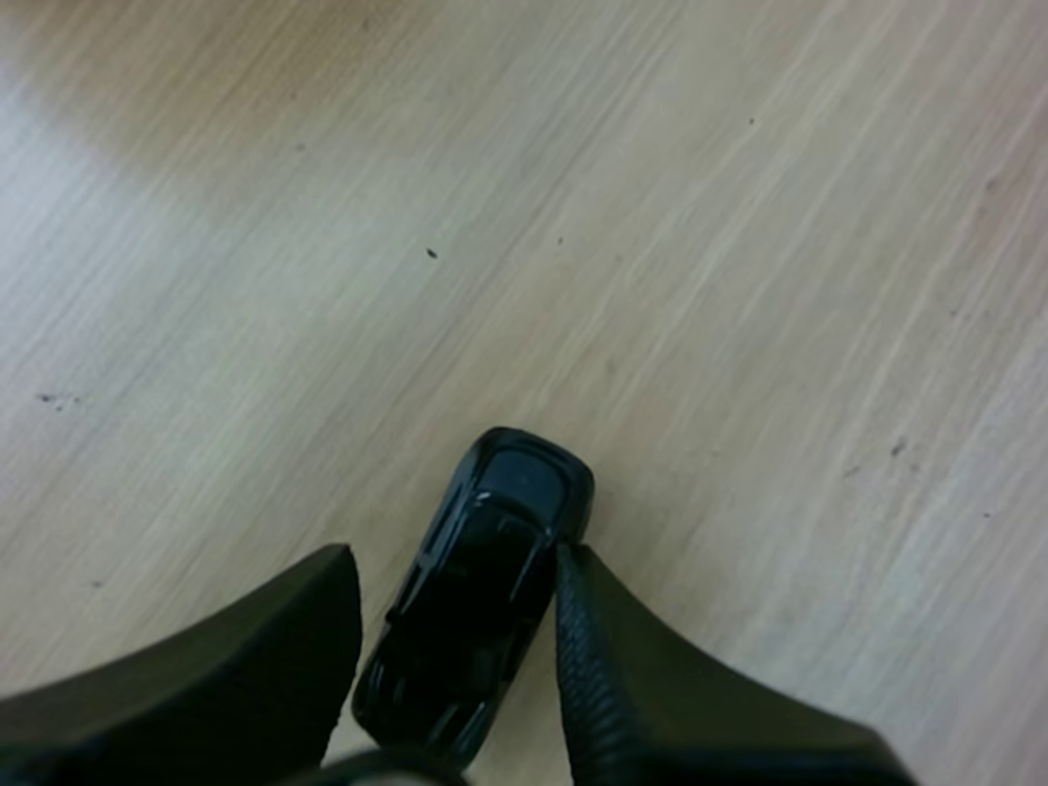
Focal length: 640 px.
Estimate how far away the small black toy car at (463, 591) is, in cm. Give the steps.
Actual span ≈ 2.7 cm
Endpoints: (412, 567), (538, 628)
Span in pixels = √((538 − 412)² + (628 − 567)²) = 140 px
Distance = focal length × actual span / span in pixels = 640 × 2.7 / 140 = 12.3 cm
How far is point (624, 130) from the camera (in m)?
0.148
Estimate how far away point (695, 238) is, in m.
0.144
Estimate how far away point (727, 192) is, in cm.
14.5
